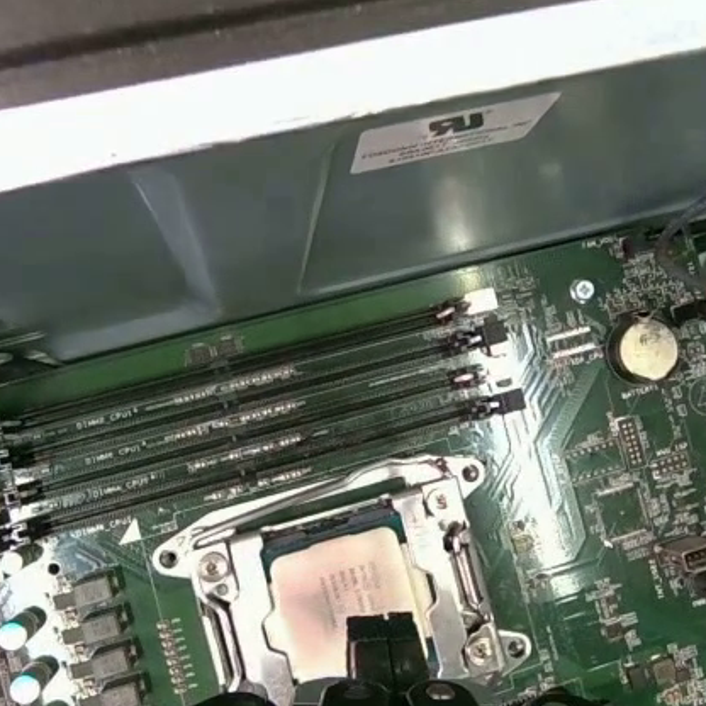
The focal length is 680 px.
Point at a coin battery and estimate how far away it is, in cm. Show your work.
Pixel: (637, 348)
Opposite edges: (606, 347), (679, 347)
Span in the image = 679 - 606 = 73 px
Real span ≈ 2.4 cm
Distance from the camera = focal length · real span / span in the image = 680 · 2.4 / 73 = 22.4 cm
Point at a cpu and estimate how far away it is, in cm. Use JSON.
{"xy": [335, 593], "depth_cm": 19.4}
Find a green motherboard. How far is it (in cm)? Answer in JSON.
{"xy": [620, 528], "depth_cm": 21.5}
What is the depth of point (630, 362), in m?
0.213
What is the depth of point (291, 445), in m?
0.203
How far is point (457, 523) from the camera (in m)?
0.203
